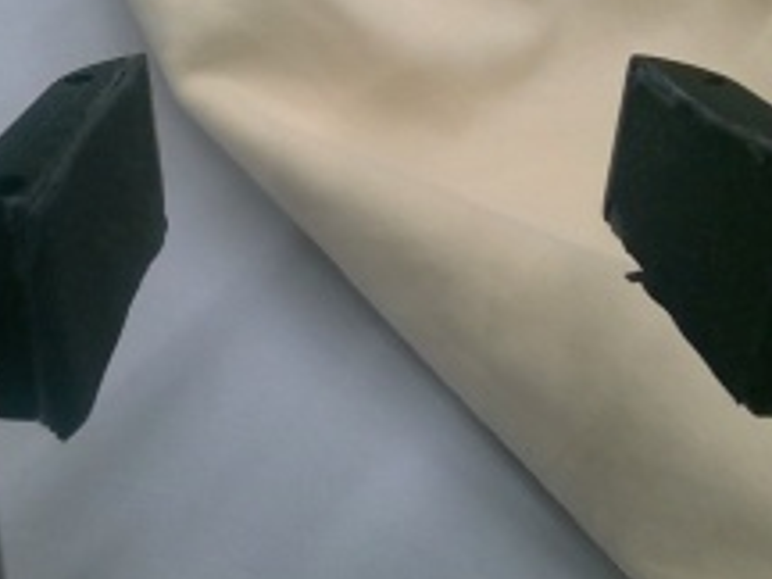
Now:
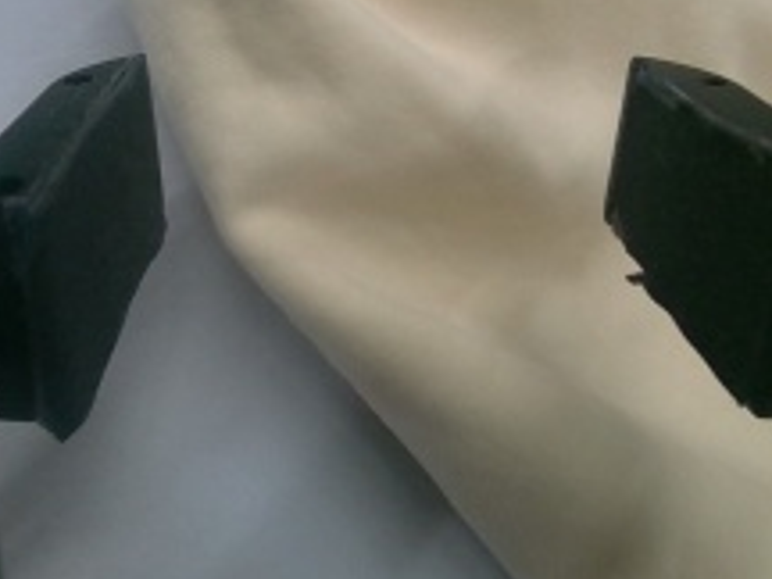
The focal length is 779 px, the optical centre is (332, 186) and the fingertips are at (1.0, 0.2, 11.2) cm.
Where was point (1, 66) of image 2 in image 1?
[14, 27]
